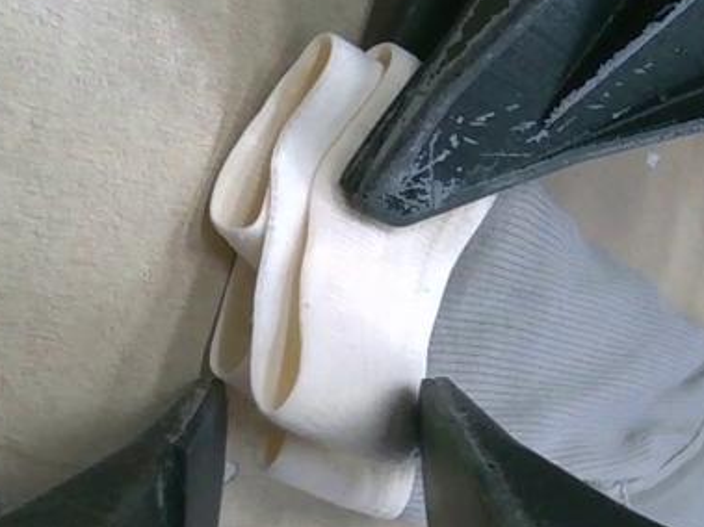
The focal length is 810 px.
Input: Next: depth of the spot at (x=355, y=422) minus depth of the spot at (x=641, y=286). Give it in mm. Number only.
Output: -90
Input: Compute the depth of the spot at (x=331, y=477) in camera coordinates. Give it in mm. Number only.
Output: 154
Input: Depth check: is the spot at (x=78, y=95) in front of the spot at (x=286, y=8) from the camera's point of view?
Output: Yes
